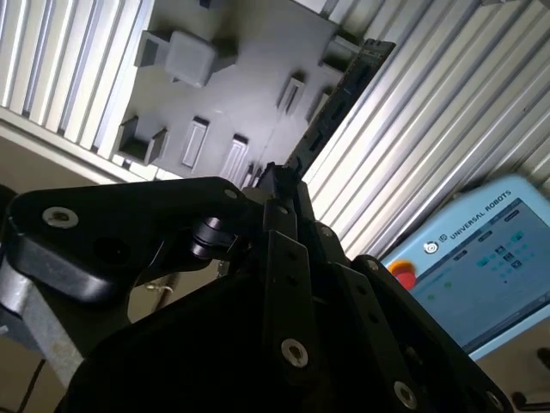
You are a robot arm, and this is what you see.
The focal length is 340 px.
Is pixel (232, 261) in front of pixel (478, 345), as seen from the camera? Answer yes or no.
yes

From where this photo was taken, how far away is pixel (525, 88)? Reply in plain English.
Pixel (525, 88) lies at roughly 35.1 cm from the camera.

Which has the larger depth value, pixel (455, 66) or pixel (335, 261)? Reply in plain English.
In this photo, of pixel (455, 66) and pixel (335, 261), the more distant one is pixel (455, 66).

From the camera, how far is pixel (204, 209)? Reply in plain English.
Seen from the camera, pixel (204, 209) lies at a depth of 9.9 cm.

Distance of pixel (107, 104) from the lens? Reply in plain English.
The camera sees pixel (107, 104) at a depth of 37.3 cm.

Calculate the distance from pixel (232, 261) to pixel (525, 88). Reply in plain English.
Taking depth into account, pixel (232, 261) and pixel (525, 88) are 39.2 cm apart.

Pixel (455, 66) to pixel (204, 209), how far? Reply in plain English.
From pixel (455, 66) to pixel (204, 209) it is 34.9 cm.

